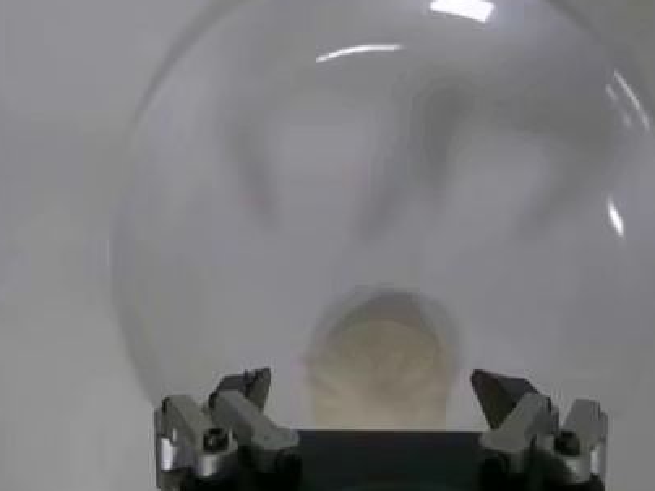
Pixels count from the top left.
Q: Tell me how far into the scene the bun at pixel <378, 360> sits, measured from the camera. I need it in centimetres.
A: 31.1 cm.
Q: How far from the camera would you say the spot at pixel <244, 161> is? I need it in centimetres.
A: 30.4 cm.
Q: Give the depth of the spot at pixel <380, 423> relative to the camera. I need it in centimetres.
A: 30.8 cm.
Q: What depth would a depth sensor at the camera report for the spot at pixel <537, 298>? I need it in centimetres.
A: 31.7 cm.
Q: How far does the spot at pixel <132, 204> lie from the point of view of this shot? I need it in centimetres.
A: 28.9 cm.
